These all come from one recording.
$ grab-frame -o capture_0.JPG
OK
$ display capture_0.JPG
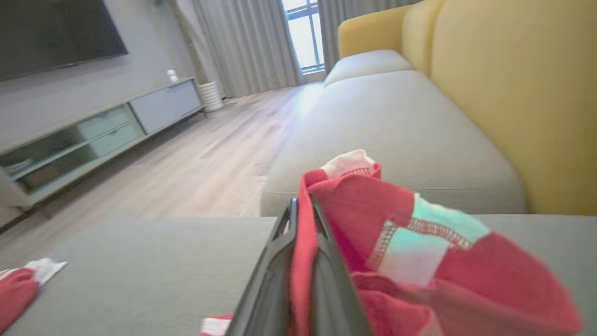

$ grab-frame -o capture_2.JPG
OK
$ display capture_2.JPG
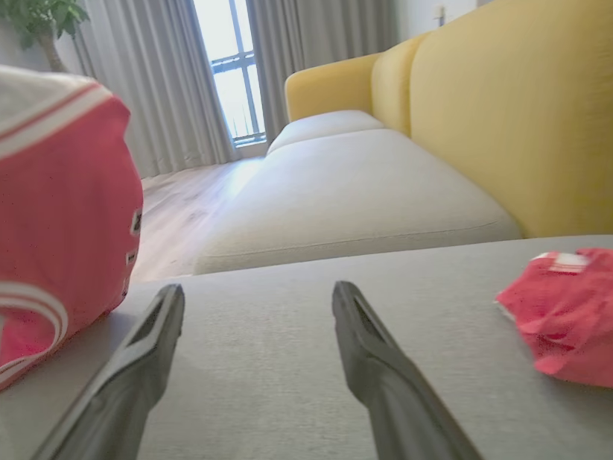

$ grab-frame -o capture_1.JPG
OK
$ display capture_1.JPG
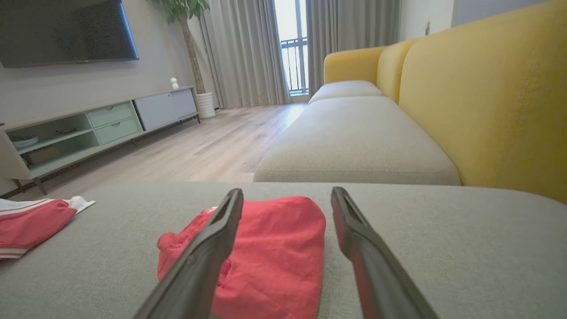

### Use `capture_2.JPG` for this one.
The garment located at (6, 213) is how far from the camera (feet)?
0.7 feet

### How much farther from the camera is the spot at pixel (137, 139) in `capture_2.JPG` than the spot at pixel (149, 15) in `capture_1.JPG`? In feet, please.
3.6 feet

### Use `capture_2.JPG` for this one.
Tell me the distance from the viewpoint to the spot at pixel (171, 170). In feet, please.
12.7 feet

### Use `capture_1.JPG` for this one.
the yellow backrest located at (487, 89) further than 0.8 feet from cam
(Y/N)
Y

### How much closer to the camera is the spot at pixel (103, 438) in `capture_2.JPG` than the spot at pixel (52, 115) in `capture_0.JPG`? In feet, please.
5.6 feet

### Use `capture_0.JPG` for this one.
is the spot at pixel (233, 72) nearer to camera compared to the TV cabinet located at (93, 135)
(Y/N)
N

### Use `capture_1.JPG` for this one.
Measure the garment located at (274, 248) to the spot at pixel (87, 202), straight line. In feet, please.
1.7 feet

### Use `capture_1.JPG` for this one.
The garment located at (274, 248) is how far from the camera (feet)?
0.7 feet

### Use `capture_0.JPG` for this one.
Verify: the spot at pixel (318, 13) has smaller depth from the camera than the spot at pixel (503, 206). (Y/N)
N

